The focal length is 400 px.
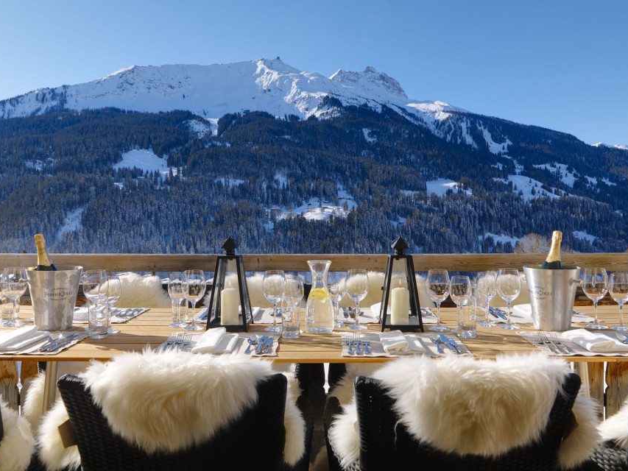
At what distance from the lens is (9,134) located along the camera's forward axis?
7.63 metres

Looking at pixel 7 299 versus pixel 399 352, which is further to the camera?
pixel 7 299

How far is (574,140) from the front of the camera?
7.31 metres

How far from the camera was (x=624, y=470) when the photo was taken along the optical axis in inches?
37.0

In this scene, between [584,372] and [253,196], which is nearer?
[584,372]

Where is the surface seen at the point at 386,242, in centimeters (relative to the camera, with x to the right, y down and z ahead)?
(92, 9, 508)

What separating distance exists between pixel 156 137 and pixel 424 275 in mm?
6181

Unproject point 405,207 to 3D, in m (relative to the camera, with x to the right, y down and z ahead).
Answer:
(1.29, -0.40, 5.69)

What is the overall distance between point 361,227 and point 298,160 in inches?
88.3

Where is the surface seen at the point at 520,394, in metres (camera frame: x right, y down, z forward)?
(0.36, 0.28, 0.70)

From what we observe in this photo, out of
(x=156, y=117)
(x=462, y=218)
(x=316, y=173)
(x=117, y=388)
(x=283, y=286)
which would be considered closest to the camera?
(x=117, y=388)

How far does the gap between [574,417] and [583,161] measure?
7.56 metres

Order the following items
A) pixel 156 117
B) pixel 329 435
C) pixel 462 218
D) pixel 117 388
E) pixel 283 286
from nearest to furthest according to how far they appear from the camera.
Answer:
pixel 117 388 < pixel 329 435 < pixel 283 286 < pixel 462 218 < pixel 156 117

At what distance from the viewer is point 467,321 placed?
1420 millimetres

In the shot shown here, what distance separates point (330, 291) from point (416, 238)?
3.77 metres

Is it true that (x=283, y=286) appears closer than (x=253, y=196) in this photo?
Yes

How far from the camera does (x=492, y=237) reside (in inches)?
207

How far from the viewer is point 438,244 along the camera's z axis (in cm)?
505

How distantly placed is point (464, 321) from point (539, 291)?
288mm

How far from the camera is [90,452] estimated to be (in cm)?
86

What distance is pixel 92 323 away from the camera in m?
1.43

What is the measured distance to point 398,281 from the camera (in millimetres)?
1513

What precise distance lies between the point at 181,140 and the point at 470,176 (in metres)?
4.98
